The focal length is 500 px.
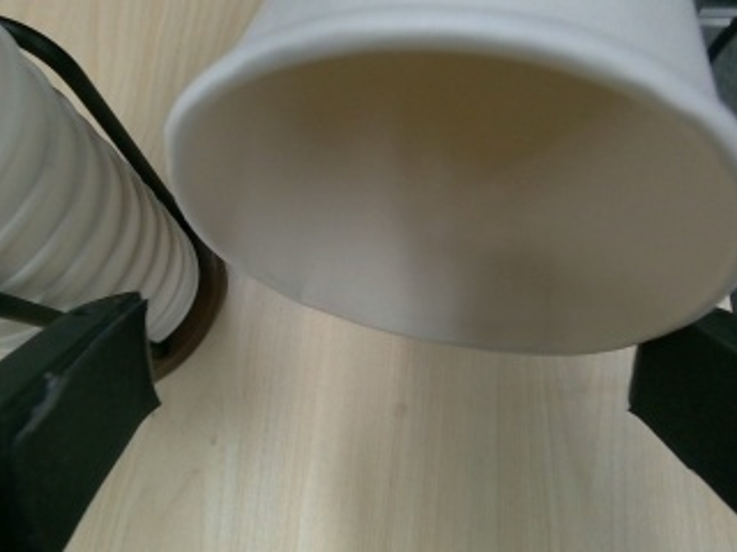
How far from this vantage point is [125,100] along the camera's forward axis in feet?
0.96

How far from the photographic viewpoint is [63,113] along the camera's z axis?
142mm

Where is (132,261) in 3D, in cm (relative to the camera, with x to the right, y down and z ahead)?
(-8.6, -0.5, 17.7)

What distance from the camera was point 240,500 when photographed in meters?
0.21

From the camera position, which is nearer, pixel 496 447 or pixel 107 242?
pixel 107 242

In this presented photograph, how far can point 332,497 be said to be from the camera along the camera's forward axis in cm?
21.5

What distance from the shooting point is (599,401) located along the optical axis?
0.759ft

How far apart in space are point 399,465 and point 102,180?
0.17 metres

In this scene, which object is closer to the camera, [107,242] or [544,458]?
[107,242]

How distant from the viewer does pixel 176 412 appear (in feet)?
0.74

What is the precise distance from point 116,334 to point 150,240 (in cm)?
12.3

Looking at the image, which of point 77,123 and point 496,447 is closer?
point 77,123

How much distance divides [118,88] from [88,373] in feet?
0.94

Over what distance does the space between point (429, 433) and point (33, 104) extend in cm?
19.2

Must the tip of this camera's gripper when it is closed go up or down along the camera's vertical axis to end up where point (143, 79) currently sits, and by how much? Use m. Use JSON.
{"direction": "up", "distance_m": 0.129}

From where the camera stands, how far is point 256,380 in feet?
0.76

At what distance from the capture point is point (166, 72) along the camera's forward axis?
0.992 ft

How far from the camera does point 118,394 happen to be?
3.06 inches

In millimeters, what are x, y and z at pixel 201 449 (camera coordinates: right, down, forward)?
(-76, 79, 221)

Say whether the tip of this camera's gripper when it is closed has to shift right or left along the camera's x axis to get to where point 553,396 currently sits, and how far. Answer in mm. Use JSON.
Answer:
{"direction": "right", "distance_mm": 81}

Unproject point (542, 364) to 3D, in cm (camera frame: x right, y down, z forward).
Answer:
(8.0, 4.1, 23.7)

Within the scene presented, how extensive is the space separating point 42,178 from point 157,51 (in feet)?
0.72

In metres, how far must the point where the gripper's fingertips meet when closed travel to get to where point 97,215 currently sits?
0.10

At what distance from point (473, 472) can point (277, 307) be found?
0.12 metres

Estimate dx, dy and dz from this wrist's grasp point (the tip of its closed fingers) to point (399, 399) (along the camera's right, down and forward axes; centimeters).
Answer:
(1.1, 4.9, 11.7)

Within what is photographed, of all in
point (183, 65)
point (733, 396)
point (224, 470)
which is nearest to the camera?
point (733, 396)

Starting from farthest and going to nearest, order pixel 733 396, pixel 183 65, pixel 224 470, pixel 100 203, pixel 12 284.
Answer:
pixel 183 65 → pixel 224 470 → pixel 100 203 → pixel 12 284 → pixel 733 396
